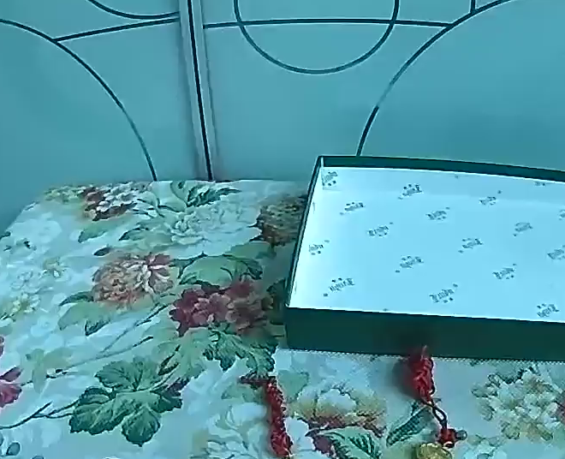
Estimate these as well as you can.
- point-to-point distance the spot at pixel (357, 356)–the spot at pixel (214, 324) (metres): 0.101
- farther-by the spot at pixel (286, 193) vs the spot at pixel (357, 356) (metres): 0.177
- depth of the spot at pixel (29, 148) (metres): 0.590
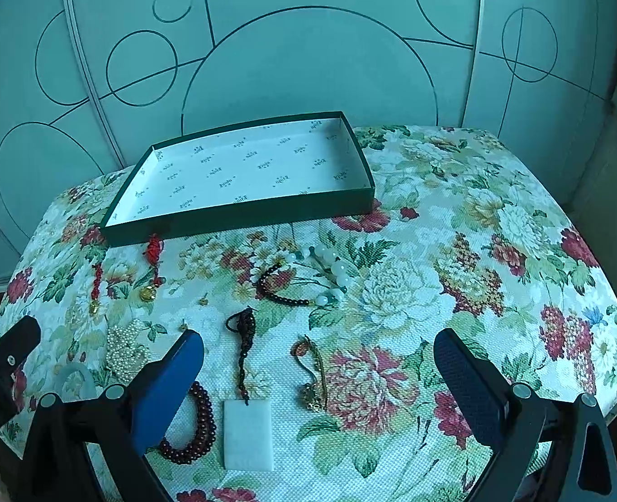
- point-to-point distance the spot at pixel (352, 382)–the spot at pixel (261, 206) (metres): 0.184
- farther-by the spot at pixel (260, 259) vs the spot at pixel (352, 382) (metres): 0.083
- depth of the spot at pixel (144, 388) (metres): 0.068
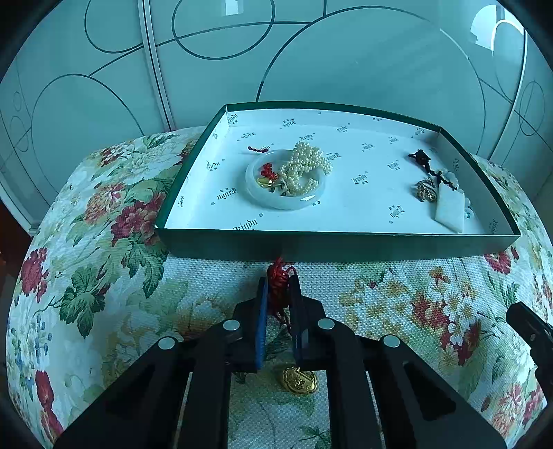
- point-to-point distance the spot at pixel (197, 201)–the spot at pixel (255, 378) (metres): 0.145
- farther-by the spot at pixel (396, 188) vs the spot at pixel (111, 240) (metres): 0.033
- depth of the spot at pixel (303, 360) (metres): 0.066
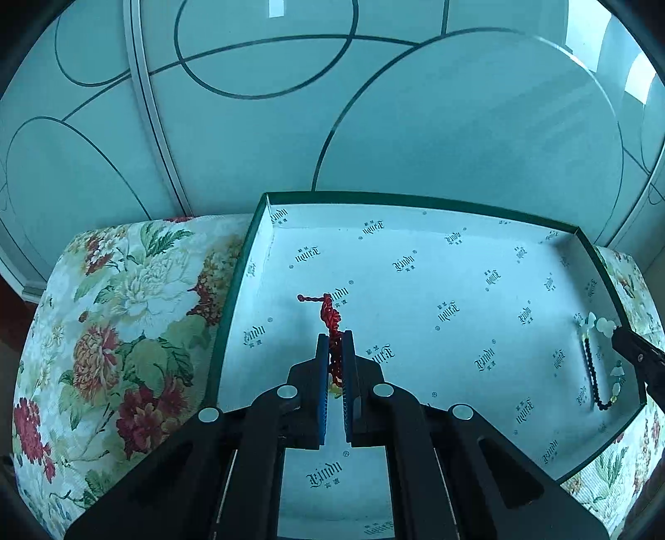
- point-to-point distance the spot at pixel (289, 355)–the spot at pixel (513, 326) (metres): 0.161
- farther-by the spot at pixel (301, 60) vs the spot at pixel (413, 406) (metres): 0.081
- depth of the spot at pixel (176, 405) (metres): 0.118
